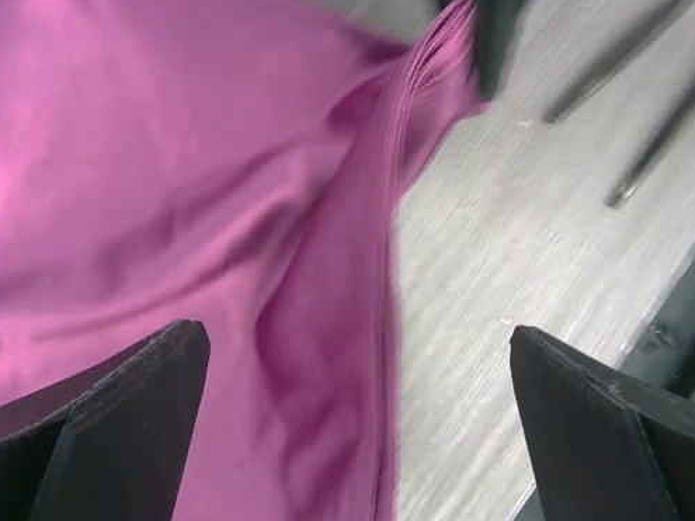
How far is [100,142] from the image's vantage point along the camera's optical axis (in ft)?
0.746

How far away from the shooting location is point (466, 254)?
0.248m

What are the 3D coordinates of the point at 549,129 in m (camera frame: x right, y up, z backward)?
(0.096, 0.062, -0.258)

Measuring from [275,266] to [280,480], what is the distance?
9.0cm

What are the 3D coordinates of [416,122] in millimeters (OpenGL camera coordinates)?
(20, 41, -162)

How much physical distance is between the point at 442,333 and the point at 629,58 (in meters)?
0.165

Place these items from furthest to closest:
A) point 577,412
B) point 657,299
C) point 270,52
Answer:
point 657,299 > point 270,52 > point 577,412

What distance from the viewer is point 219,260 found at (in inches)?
9.06

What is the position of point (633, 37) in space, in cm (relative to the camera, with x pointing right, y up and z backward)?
(14.2, 11.1, -26.7)

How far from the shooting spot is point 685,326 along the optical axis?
279 mm

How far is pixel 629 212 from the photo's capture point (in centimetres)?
26.2

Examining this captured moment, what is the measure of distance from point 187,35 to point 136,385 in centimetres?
17.6

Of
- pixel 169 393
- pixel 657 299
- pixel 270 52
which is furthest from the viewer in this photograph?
pixel 657 299

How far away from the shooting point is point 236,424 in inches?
9.03

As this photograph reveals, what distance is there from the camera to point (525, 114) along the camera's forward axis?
10.11 inches

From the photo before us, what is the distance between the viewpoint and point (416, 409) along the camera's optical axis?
0.241 metres

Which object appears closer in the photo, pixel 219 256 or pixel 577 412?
pixel 577 412

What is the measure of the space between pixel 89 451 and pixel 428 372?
0.174 meters

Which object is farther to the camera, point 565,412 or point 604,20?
point 604,20

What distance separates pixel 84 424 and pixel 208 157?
16.1cm

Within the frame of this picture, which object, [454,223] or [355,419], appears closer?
[355,419]

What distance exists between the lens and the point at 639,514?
0.080 metres

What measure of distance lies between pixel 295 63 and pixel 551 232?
0.139 m
